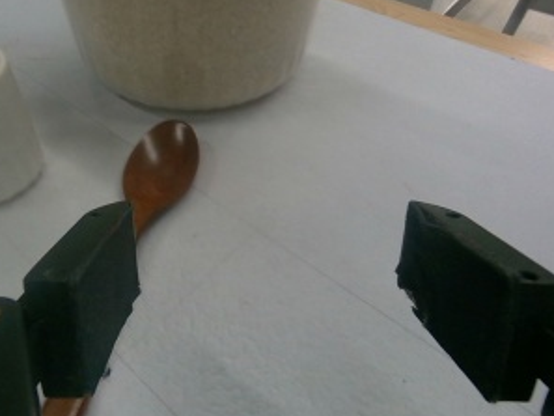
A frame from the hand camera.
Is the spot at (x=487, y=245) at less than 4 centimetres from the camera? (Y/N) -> N
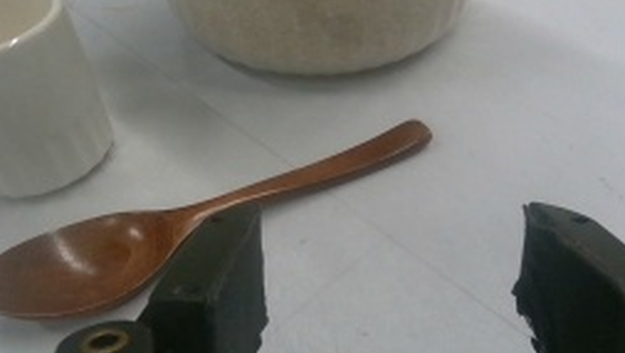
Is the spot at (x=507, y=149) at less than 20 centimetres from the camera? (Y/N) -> N
